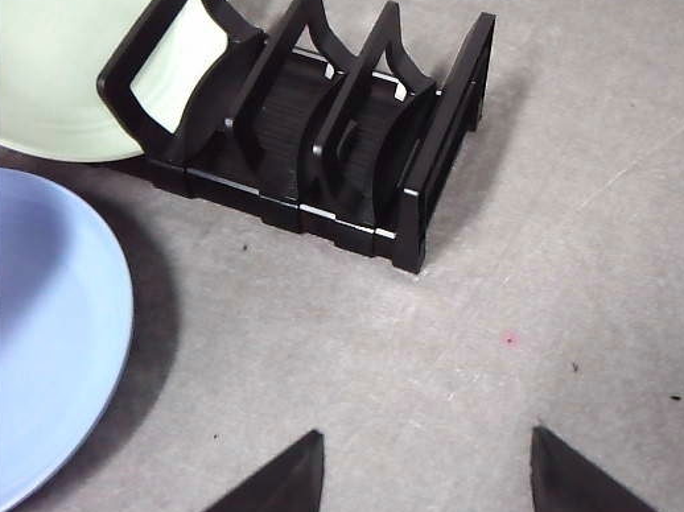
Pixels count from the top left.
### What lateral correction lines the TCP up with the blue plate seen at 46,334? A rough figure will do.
Left: 8 inches

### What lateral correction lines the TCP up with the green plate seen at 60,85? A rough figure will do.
Left: 8 inches

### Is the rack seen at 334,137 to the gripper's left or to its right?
Left

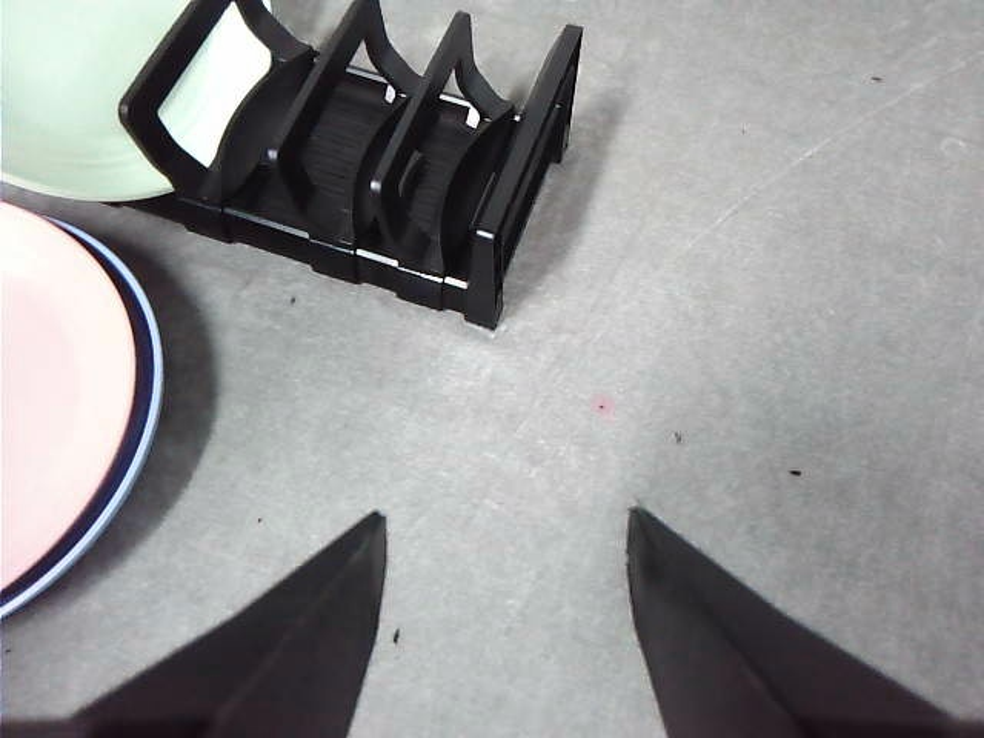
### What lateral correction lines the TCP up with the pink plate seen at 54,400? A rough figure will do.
Left: 8 inches

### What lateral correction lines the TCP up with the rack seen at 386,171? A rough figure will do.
Left: 2 inches

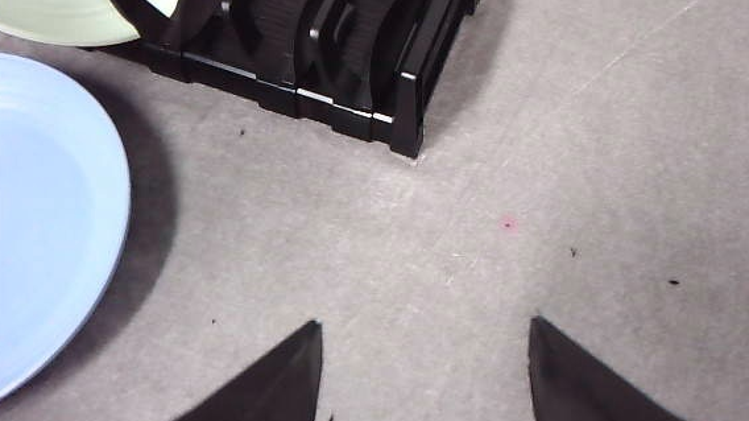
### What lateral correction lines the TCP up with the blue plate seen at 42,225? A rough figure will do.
Left: 8 inches

